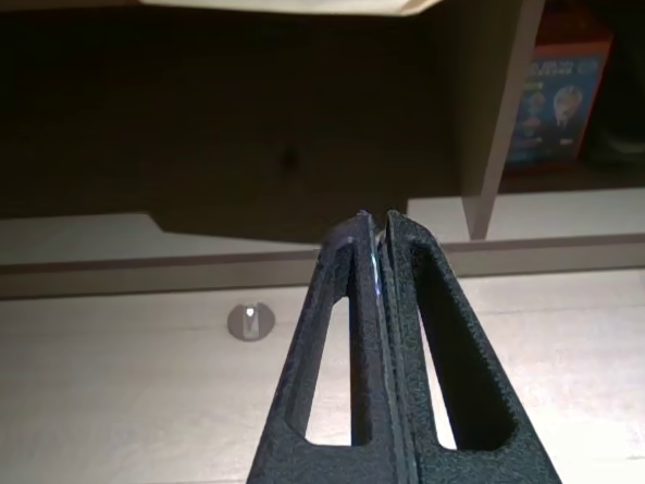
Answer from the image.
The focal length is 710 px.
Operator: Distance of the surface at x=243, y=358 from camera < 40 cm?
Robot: No.
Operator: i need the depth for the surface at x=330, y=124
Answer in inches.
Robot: 38.6 in.
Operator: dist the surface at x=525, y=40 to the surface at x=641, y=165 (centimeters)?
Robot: 36.9 cm.
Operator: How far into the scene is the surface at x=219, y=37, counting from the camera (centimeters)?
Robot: 109.3 cm.
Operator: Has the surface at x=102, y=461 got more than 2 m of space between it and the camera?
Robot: No.
